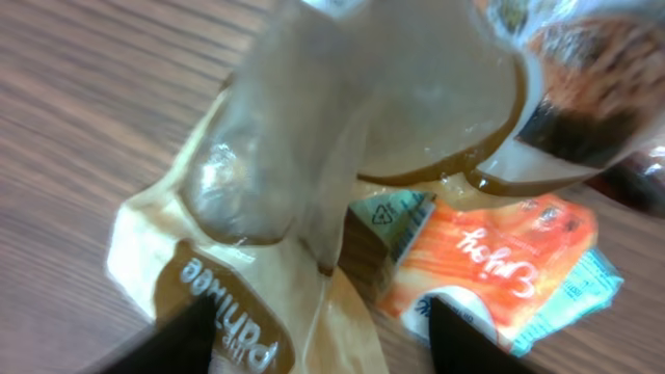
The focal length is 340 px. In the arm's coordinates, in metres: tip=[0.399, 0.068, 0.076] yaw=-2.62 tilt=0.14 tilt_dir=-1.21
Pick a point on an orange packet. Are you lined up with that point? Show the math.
Orange packet: at (493, 258)
Going straight down, the gripper lands at: (327, 209)
Offset right in the picture ≈ 0.061 m
Offset up in the picture ≈ -0.002 m
Picture right, in the arm's axes = (cos(yaw), sin(yaw)) = (cos(-2.62), sin(-2.62)) = (-0.867, -0.498)
Picture up, in the arm's axes = (-sin(yaw), cos(yaw)) = (0.498, -0.867)
Move = offset right × picture right + offset up × picture up = 0.061 × (-0.867, -0.498) + (-0.002) × (0.498, -0.867) = (-0.054, -0.029) m
New position = tip + move = (0.399, 0.068) + (-0.054, -0.029) = (0.345, 0.039) m
Length of the move = √((-0.054)² + (-0.029)²) = 0.061 m
Lined up (within 0.02 m)? 0.061 ≥ 0.02, so no
